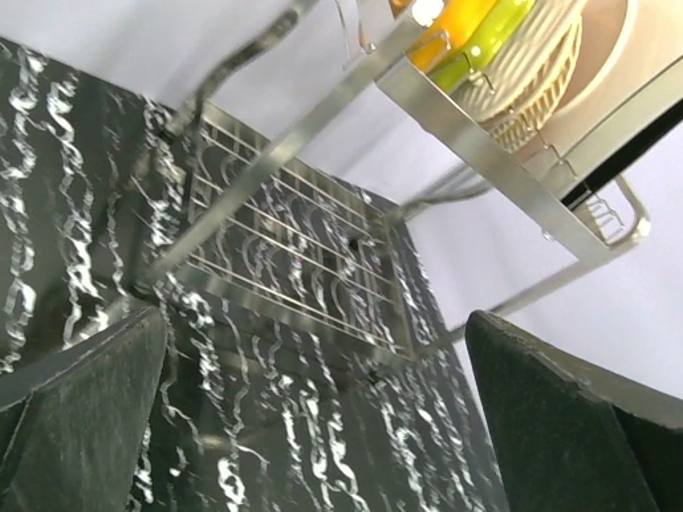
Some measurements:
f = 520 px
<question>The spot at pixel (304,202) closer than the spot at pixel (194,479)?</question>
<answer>no</answer>
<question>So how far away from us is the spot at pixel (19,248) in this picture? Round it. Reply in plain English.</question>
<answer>Maybe 48 cm.</answer>
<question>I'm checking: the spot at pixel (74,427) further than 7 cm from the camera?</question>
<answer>yes</answer>
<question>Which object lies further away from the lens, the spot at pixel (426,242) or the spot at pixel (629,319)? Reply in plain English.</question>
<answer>The spot at pixel (426,242) is further away.</answer>
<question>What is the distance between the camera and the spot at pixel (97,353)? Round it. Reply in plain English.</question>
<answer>The spot at pixel (97,353) sits about 10 cm away.</answer>
